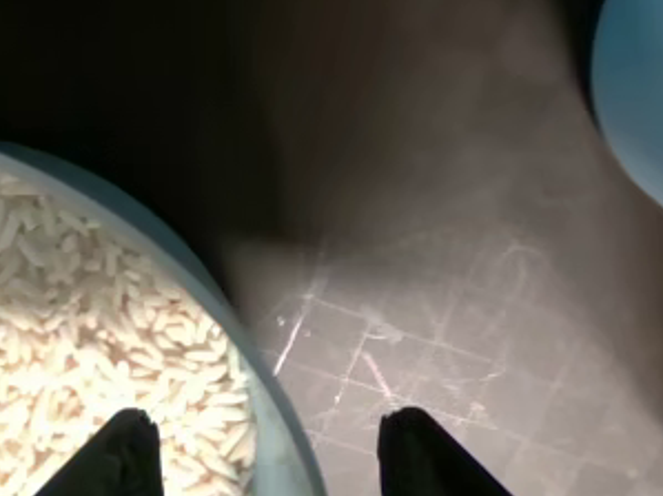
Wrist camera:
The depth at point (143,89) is 11.4 centimeters.
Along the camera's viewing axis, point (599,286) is 13.4 centimeters out.
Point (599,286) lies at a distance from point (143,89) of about 8.7 centimeters.
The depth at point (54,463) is 12.6 centimeters.
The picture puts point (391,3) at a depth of 11.4 centimeters.
